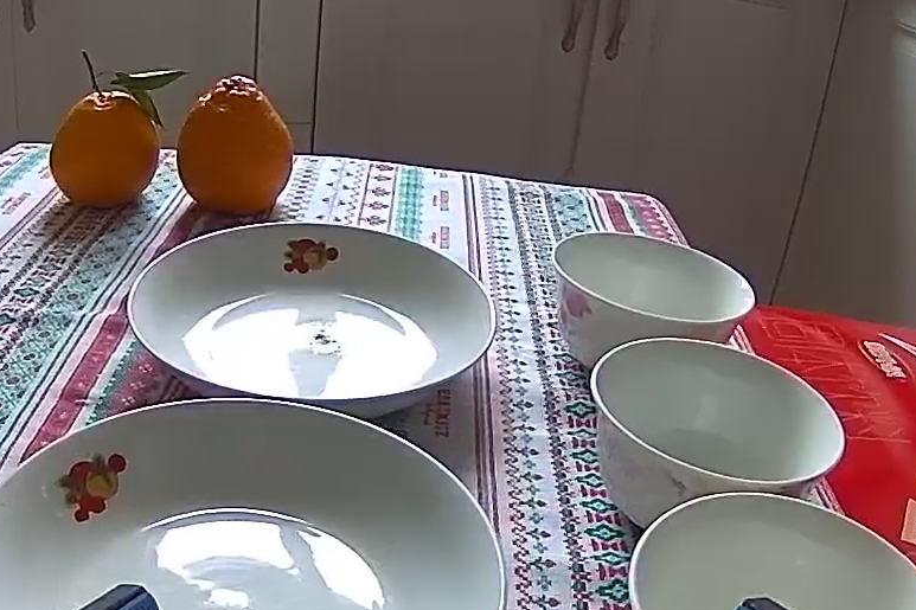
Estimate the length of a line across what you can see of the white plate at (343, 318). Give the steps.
Physical span ≈ 18.0 cm
Edges: (132, 290), (491, 339)
Span in pixels = √((491 − 132)² + (339 − 290)²) = 362 px
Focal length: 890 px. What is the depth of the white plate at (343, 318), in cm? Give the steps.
Depth = focal length × physical span / span in pixels = 890 × 18.0 / 362 = 44.3 cm
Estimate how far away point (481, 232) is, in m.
0.608
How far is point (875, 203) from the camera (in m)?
1.069
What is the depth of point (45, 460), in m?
0.302
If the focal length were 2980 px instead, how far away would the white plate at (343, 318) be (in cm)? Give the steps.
Depth = focal length × physical span / span in pixels = 2980 × 18.0 / 362 = 148.2 cm
